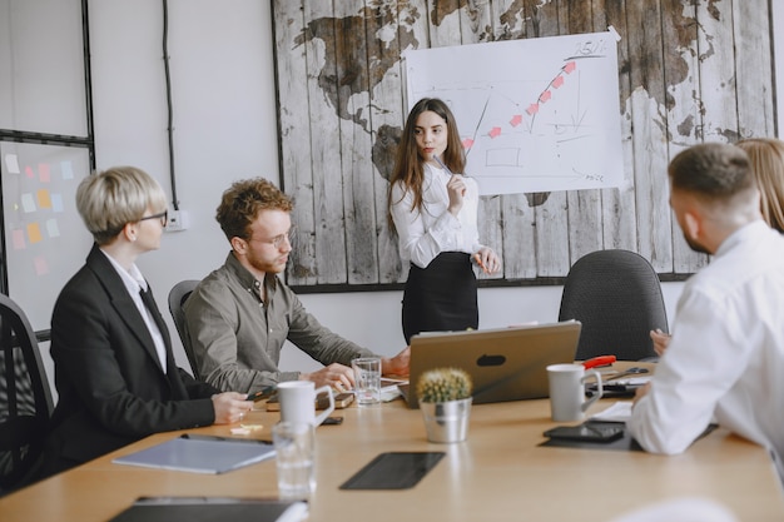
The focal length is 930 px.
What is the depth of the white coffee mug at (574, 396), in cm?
183.2
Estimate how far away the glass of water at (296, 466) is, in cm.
140.3
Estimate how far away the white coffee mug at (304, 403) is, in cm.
182.2
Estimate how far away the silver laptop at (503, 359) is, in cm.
199.8
